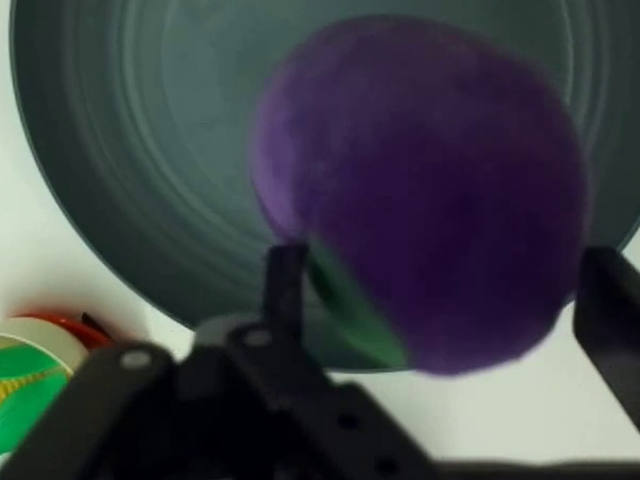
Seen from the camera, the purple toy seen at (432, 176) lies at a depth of 14.4 cm.
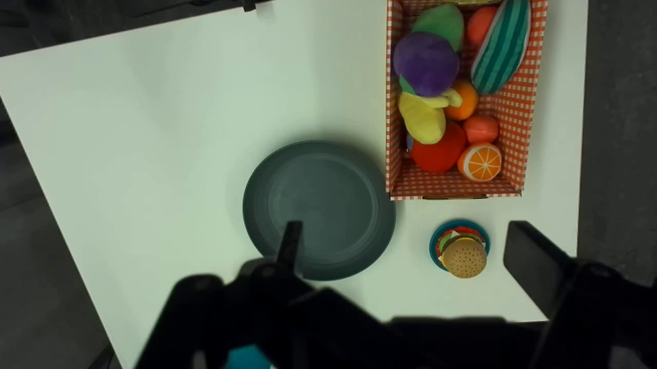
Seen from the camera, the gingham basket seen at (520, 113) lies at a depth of 48.6 cm.
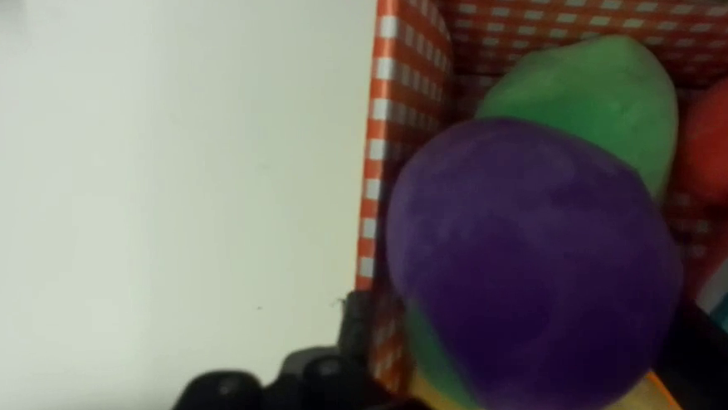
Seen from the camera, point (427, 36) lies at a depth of 18.7 cm.
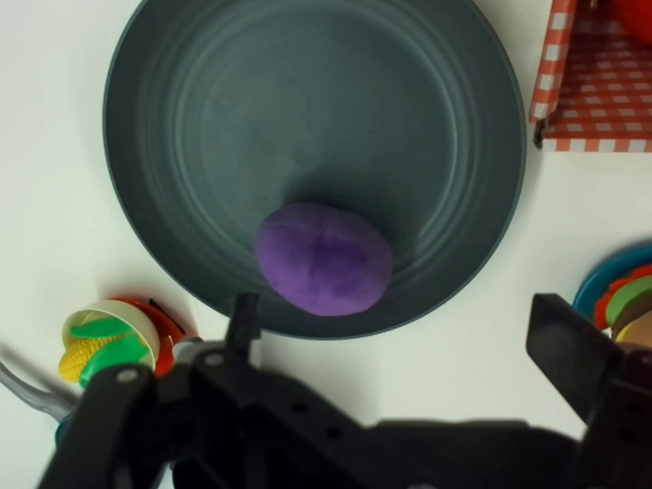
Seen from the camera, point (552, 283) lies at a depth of 33.8 cm.
